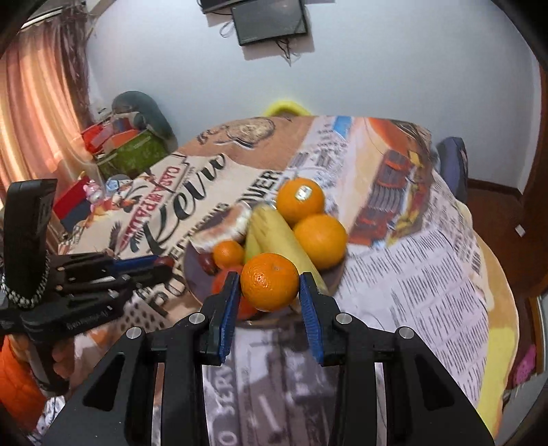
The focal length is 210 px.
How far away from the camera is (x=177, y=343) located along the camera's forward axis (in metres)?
0.061

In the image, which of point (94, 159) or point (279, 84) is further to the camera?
point (94, 159)

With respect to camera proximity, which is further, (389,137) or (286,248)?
(389,137)

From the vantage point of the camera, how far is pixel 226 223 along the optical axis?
28.4 centimetres

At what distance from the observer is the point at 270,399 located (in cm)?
13.9

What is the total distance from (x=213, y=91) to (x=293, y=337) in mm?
1455

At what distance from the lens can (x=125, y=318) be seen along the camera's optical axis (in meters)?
0.215

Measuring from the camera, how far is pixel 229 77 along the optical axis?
3.543 ft

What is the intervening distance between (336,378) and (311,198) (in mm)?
197

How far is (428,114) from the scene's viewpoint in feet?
2.874

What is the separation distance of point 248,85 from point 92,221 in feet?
3.856

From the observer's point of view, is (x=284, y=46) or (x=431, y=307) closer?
(x=431, y=307)

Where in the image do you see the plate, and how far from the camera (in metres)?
(334, 278), 0.210 metres

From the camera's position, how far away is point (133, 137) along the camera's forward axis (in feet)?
4.007

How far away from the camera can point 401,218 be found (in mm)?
261

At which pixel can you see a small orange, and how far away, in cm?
[270,281], 10.9 cm

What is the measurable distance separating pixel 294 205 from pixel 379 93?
1.179 meters

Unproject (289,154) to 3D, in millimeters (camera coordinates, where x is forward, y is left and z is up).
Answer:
(451, -49, 161)

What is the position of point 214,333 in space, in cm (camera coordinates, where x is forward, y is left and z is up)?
(7.1, 2.0, -4.0)
